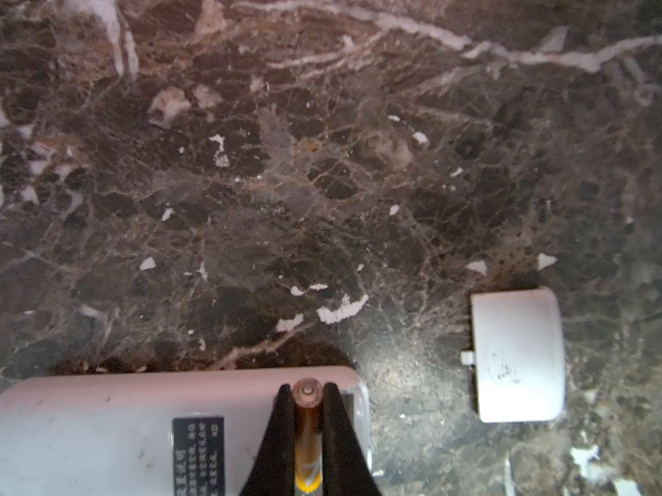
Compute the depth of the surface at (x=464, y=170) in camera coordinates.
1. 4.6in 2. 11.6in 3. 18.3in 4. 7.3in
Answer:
1
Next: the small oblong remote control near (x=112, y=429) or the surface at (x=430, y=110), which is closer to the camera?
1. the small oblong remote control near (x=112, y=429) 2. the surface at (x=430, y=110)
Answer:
1
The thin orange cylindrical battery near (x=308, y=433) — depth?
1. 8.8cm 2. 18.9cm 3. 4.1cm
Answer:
1
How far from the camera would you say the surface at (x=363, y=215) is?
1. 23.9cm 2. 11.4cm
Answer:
2
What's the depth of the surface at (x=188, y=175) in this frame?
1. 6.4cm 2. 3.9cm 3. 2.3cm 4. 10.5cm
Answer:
4
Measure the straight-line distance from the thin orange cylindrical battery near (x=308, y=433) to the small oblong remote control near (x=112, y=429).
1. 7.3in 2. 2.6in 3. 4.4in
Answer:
2
